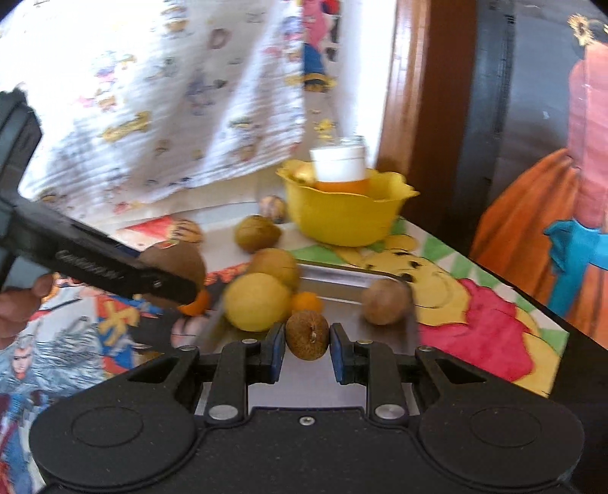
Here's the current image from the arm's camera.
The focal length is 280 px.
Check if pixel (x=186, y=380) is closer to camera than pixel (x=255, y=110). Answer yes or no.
Yes
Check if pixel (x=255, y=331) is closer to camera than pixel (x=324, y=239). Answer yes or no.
Yes
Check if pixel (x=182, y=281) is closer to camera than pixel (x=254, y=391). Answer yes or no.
Yes
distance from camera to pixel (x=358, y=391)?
0.217m
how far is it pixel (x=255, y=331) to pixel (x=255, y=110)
0.325m
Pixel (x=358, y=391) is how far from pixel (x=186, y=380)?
0.180m
